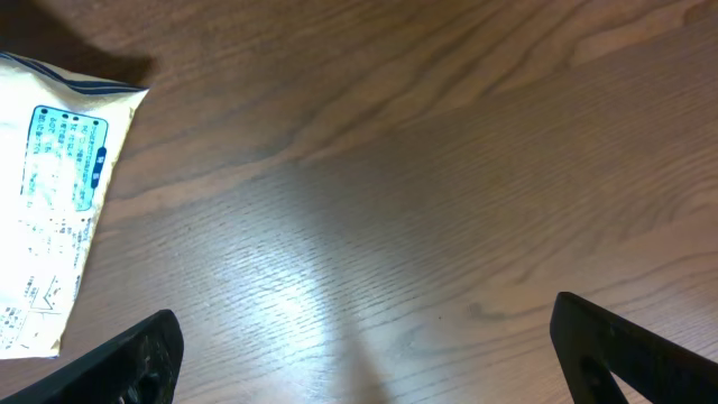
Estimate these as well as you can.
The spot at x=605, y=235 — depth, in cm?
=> Approx. 34.1 cm
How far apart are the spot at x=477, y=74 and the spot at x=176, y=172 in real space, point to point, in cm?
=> Approx. 22.8 cm
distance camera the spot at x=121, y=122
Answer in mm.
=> Approx. 215 mm
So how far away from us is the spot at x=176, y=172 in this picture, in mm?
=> Approx. 253 mm
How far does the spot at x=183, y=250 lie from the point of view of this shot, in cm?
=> Approx. 27.1 cm
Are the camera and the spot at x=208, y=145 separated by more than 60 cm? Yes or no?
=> No
